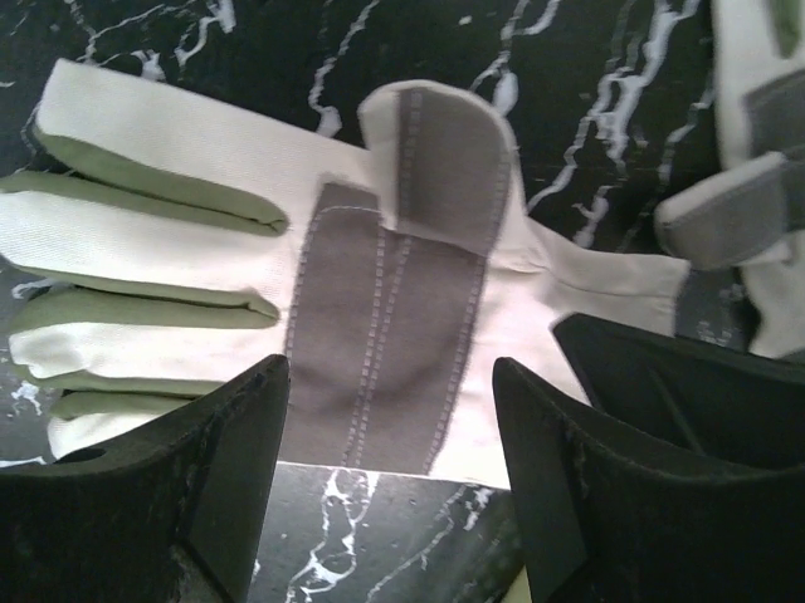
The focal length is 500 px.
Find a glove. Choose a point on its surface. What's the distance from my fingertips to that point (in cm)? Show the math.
Where the fingertips would meet: at (390, 367), depth ≈ 14.9 cm
Glove: at (390, 264), depth ≈ 19.5 cm
Ahead = object depth - fingertip depth = 19.5 - 14.9 = 4.6 cm
Right of the fingertips ≈ 0.0 cm
Down from the fingertips ≈ -3.5 cm
Straight-line distance = √(ahead² + right² + down²) = √(4.6² + 0.0² + (-3.5)²) = 5.8 cm
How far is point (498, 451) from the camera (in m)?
0.233
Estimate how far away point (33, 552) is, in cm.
5.0
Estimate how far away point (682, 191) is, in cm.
23.7
